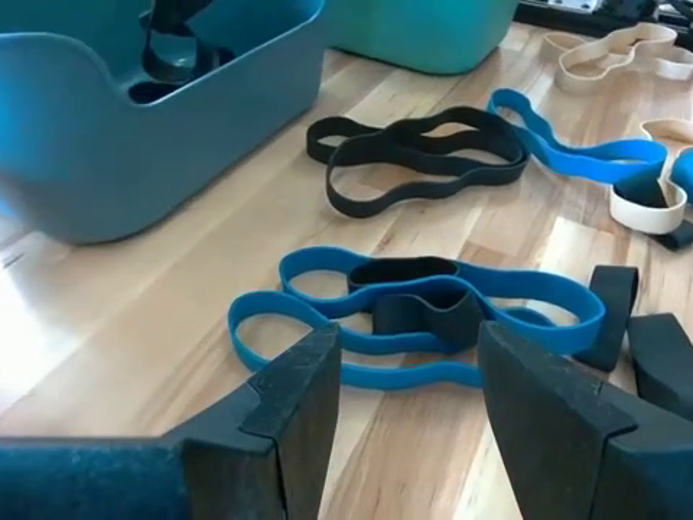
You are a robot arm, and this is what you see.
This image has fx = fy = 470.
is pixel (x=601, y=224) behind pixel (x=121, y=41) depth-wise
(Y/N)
N
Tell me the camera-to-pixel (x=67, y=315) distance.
roughly 9.1 inches
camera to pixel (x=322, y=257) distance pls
roughly 9.8 inches
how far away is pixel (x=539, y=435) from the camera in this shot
roughly 3.0 inches
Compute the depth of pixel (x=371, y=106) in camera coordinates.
roughly 15.2 inches
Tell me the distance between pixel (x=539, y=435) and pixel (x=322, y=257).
roughly 7.1 inches
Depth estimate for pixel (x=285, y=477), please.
roughly 2.4 inches
